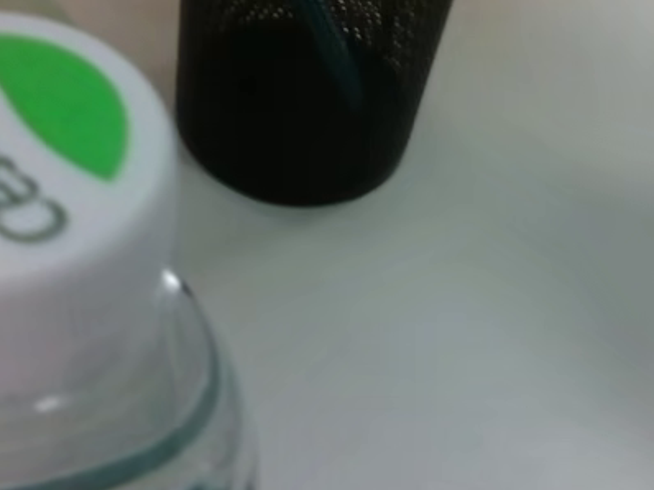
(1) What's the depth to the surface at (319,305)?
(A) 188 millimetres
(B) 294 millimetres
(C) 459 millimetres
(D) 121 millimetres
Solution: B
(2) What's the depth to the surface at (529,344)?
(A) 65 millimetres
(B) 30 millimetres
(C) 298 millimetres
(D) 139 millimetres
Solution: C
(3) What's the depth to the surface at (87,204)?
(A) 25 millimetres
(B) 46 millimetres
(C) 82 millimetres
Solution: C
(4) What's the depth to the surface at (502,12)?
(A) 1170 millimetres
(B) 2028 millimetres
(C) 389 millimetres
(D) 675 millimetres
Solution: C
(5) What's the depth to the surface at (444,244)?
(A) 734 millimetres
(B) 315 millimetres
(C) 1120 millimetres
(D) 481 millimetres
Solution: B
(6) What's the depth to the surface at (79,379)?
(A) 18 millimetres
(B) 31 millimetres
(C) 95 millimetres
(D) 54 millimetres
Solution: C
